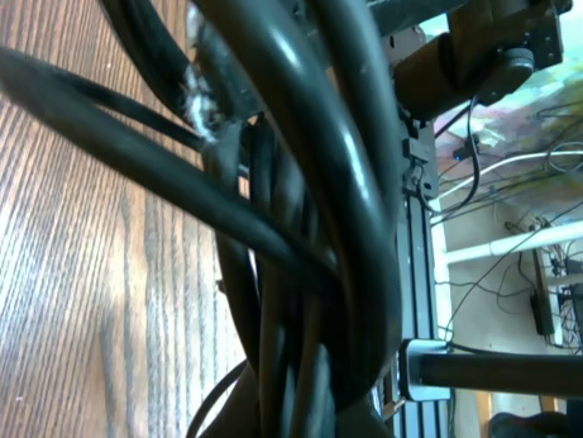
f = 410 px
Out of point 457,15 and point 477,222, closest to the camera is point 457,15.
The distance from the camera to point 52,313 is 0.22 m.
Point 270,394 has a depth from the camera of 0.07 m.
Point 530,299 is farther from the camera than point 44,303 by 1.83 m.
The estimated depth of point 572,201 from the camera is 1.92 m.
